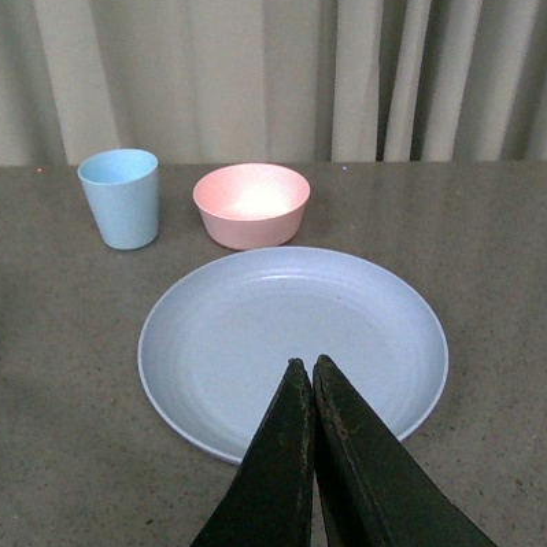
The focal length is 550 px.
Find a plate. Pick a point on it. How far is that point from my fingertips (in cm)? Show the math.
Where the fingertips would meet: at (307, 371), depth ≈ 10.0 cm
Plate: at (220, 337), depth ≈ 43.3 cm
Forward = object depth - fingertip depth = 43.3 - 10.0 = 33.3 cm
Right of the fingertips ≈ -4.3 cm
Down from the fingertips ≈ 4.8 cm
Straight-line distance = √(forward² + right² + down²) = √(33.3² + (-4.3)² + 4.8²) = 33.9 cm
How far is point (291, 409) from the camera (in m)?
0.082
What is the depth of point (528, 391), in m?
0.393
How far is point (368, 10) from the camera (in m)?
0.606
